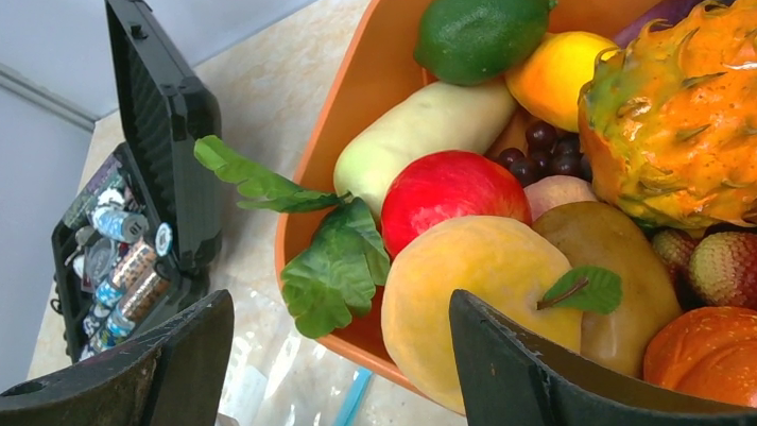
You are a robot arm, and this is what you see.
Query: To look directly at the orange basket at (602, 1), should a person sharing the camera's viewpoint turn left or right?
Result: Right
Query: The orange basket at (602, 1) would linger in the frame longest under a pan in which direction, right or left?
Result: Right
